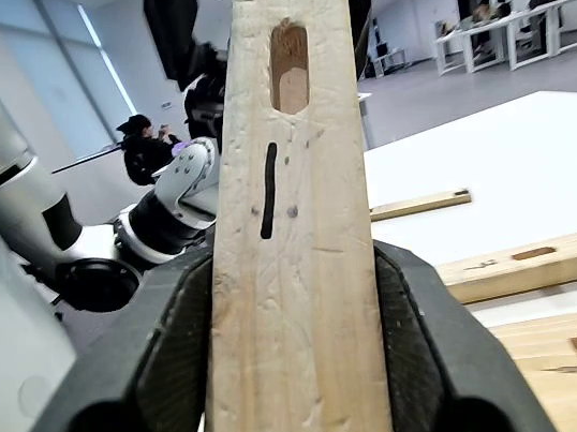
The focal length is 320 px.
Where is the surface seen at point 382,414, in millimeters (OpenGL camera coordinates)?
(20, -42, -66)

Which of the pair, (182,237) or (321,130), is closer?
(321,130)

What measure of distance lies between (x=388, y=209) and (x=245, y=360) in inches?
15.57

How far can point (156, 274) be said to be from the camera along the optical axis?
72mm

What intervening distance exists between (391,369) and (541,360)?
0.521 feet

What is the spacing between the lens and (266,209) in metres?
0.08

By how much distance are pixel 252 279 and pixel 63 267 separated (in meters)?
0.31

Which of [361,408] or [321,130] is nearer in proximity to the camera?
[361,408]

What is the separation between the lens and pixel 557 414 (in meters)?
0.14

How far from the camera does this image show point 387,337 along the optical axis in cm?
7.2

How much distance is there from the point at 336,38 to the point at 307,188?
50 mm

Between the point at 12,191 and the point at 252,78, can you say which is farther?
the point at 12,191

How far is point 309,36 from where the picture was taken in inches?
4.05

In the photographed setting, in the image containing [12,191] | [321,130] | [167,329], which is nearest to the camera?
[167,329]

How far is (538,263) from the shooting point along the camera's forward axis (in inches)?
9.25

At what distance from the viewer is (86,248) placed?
12.34 inches

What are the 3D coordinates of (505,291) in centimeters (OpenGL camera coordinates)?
(16.2, -5.6, -24.1)

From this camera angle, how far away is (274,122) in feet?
0.31

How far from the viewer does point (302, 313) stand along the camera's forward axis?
7.4 cm

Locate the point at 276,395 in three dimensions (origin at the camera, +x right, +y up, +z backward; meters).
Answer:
(-0.003, -0.039, -0.068)

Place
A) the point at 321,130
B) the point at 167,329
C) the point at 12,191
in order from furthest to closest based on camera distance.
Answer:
the point at 12,191 → the point at 321,130 → the point at 167,329

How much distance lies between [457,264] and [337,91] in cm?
22.1

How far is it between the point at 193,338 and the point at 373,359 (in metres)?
0.04
